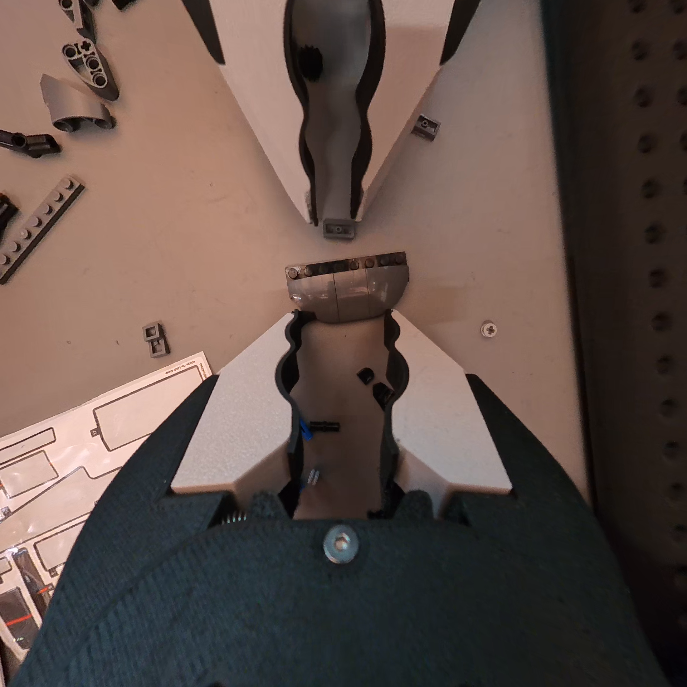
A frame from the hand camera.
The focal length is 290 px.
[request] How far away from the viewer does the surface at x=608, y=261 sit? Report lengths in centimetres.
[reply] Depth: 14.6 cm.
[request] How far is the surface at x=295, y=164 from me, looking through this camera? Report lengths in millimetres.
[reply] The depth is 110 mm.
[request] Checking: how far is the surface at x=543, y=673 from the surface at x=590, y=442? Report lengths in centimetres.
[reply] I get 17.5 cm.
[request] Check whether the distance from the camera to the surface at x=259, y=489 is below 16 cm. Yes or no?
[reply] yes
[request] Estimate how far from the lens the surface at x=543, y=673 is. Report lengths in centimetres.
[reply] Somewhere near 3.7 cm.
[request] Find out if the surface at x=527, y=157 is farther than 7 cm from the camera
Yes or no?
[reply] yes
